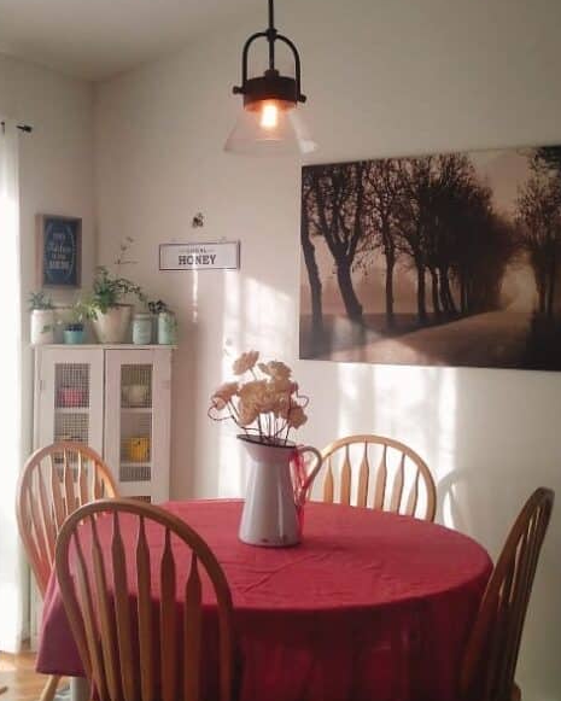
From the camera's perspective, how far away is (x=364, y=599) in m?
2.09

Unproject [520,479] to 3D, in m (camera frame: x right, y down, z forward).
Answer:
(0.86, 0.46, 3.41)

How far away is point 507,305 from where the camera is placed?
11.1 ft

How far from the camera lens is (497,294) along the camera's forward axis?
11.2ft

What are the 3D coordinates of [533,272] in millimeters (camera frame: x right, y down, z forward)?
(895, -280, 3342)

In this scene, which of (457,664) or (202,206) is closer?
(457,664)

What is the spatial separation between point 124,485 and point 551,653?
5.72 ft

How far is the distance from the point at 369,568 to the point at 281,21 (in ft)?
7.84

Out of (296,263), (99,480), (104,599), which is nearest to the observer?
(104,599)

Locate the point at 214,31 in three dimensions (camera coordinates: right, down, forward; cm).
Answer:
(-29, -138, 394)

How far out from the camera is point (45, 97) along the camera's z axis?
3.99 meters

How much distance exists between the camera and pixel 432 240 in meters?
3.51

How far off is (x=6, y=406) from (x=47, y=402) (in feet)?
0.55

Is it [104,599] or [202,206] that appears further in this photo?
[202,206]

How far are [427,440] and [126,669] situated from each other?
70.6 inches

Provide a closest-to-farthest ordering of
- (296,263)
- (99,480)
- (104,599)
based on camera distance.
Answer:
1. (104,599)
2. (99,480)
3. (296,263)

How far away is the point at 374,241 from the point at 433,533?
4.27 ft

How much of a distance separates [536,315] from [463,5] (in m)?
1.18

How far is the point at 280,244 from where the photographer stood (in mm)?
3838

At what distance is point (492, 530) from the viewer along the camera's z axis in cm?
347

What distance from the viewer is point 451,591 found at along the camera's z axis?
2.19 m

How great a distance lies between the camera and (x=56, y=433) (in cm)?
377
